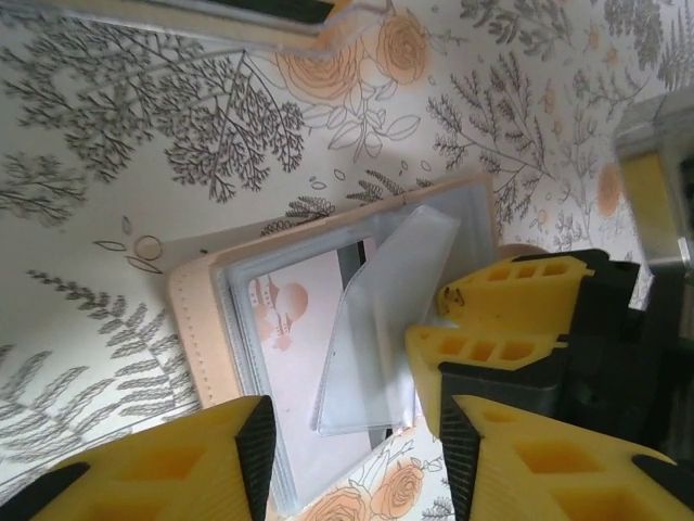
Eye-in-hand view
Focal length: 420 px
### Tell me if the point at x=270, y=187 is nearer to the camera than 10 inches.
yes

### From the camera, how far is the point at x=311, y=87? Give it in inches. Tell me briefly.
I'd estimate 5.8 inches.

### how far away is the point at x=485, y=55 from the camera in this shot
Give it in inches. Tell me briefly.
Depth: 8.1 inches.

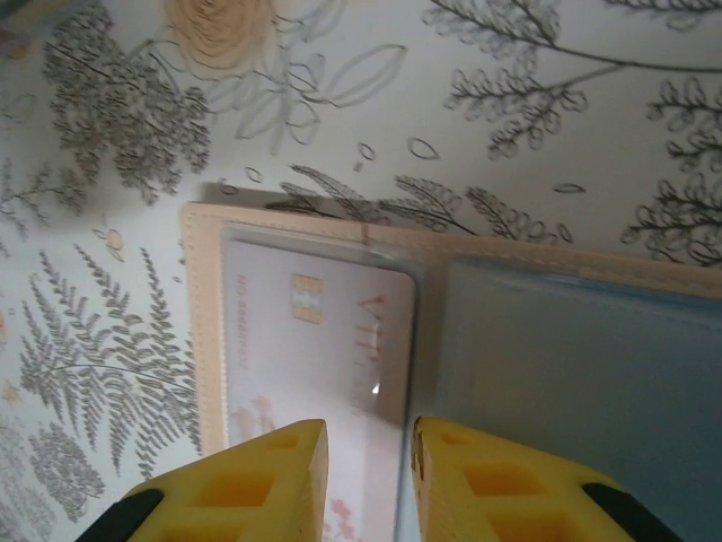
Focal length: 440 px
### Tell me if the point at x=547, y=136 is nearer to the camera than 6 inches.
yes

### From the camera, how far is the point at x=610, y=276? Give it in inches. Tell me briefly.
I'd estimate 3.1 inches.

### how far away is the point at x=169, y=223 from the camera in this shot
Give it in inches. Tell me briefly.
Depth: 5.4 inches.

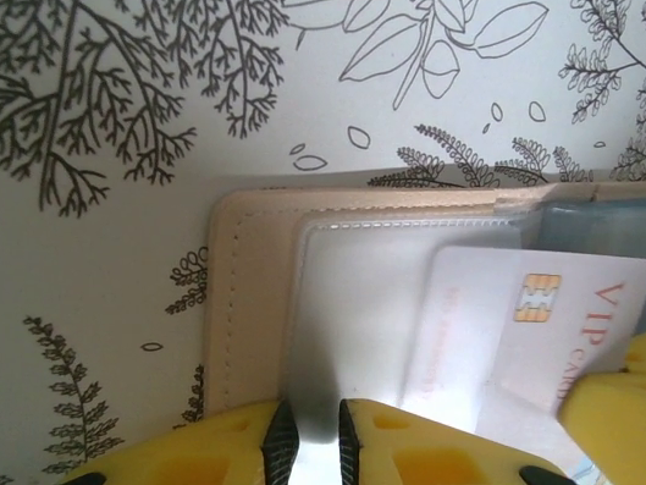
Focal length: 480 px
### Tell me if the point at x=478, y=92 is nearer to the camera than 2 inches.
no

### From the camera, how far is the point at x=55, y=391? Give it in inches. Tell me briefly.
I'd estimate 2.7 inches.

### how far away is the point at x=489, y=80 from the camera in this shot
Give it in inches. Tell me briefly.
Depth: 3.7 inches.

